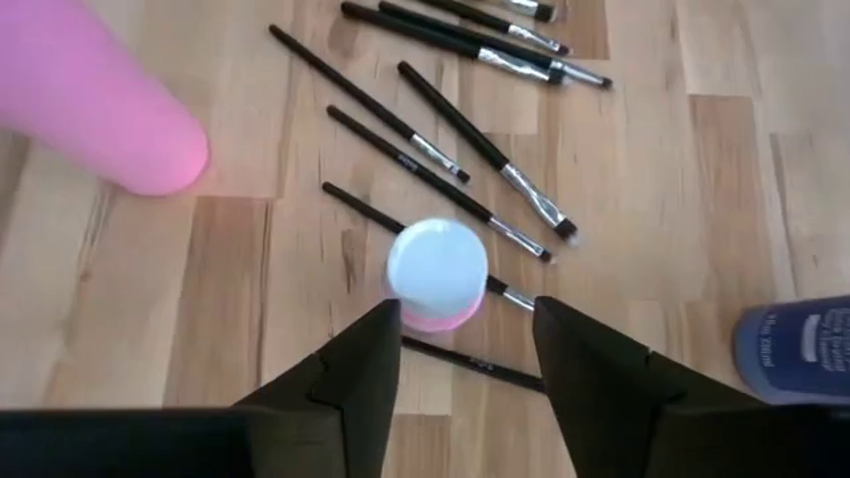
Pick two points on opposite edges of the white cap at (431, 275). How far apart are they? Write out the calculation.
Real span ≈ 3.3 cm
Endpoints: (387, 275), (488, 275)
Apparent span = 488 − 387 = 101 px
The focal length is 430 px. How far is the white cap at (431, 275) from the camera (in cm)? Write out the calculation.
Distance = focal length × real span ÷ apparent span = 430 × 3.3 ÷ 101 = 14.0 cm
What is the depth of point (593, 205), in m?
0.23
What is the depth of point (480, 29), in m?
0.25
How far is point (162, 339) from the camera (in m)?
0.20
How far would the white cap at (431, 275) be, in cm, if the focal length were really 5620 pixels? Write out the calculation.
Distance = focal length × real span ÷ apparent span = 5620 × 3.3 ÷ 101 = 183.6 cm
